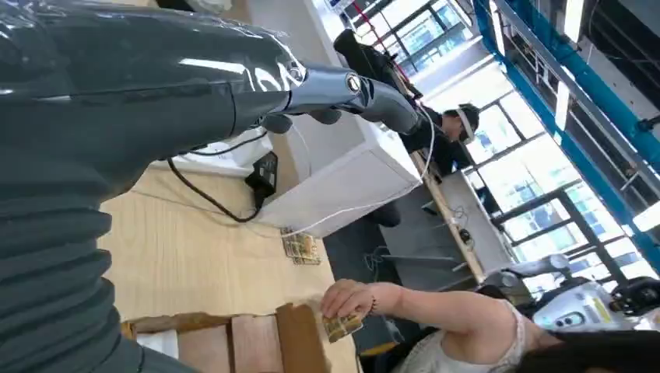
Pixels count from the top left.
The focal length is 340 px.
Seen from the camera, the spot at pixel 377,193 lies at a depth of 60 centimetres.
Seen from the camera, the spot at pixel 309,322 lies at a depth of 32 centimetres.
The 3D distance between the spot at pixel 309,322 and the spot at pixel 377,193 comes to 32 centimetres.
